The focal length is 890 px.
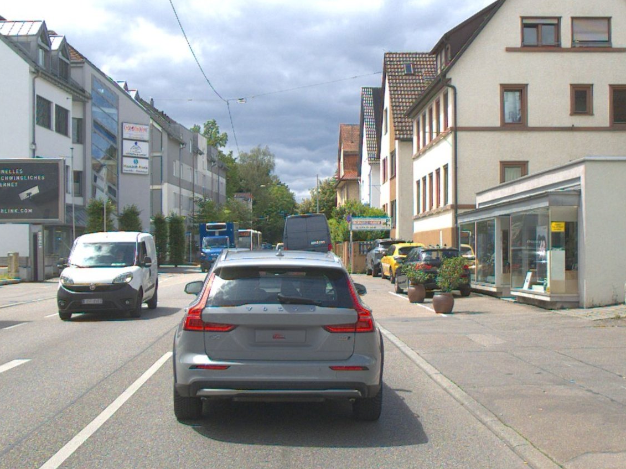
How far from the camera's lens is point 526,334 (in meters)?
15.3

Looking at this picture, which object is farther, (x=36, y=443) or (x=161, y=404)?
(x=161, y=404)

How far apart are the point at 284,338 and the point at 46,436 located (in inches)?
83.0

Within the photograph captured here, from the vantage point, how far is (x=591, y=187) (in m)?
19.4

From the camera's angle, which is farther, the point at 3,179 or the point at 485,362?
the point at 3,179

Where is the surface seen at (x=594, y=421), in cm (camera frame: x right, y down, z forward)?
(245, 155, 781)

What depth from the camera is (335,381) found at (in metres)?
7.07

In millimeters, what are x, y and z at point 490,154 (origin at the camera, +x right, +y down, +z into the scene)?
(6887, -2947, 34804)

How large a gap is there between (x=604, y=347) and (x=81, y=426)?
8370mm

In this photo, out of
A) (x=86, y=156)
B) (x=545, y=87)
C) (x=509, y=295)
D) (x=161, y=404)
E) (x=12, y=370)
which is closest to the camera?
(x=161, y=404)

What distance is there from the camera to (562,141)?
34928mm

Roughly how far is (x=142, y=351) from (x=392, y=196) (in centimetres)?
4135

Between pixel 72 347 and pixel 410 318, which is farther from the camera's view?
pixel 410 318

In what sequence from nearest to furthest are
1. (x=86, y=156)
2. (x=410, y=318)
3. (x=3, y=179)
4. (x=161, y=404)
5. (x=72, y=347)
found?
(x=161, y=404) < (x=72, y=347) < (x=410, y=318) < (x=3, y=179) < (x=86, y=156)

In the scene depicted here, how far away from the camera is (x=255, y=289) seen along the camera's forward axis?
8.04 metres

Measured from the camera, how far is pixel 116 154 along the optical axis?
2314 inches

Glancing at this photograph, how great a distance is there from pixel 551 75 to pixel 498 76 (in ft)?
6.76

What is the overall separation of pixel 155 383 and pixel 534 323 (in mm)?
9354

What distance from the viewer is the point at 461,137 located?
34785mm

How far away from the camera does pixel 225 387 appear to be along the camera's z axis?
275 inches

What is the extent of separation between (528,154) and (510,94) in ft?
7.85

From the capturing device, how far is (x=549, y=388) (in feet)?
31.6

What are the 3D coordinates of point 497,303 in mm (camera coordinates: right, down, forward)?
(4713, 1677, 22863)
